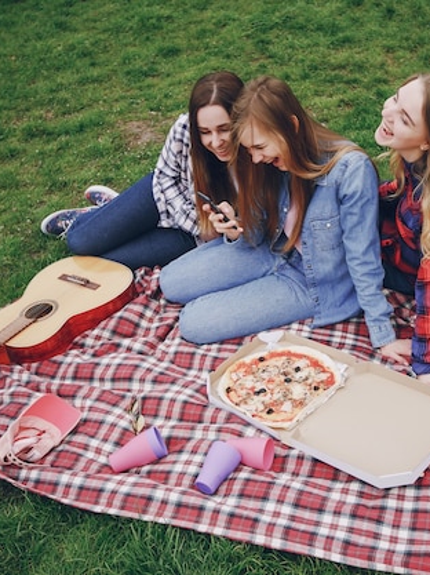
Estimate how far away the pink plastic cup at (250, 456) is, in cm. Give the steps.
Edges: (227, 442), (273, 442)
Physical span ≈ 22.9 cm
Span in pixels = 273 - 227 = 46 px
Focal length ≈ 630 px
Distance from the camera = focal length × physical span / span in pixels = 630 × 22.9 / 46 = 313.6 cm
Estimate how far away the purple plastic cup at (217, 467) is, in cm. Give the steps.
Edges: (232, 445), (198, 490)
Physical span ≈ 27.5 cm
Span in pixels = √((232 - 198)² + (490 - 445)²) = 56 px
Distance from the camera = focal length × physical span / span in pixels = 630 × 27.5 / 56 = 309.4 cm
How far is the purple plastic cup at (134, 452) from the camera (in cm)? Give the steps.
Edges: (109, 466), (163, 439)
Physical span ≈ 31.0 cm
Span in pixels = √((163 - 109)² + (466 - 439)²) = 60 px
Distance from the camera = focal length × physical span / span in pixels = 630 × 31.0 / 60 = 325.5 cm
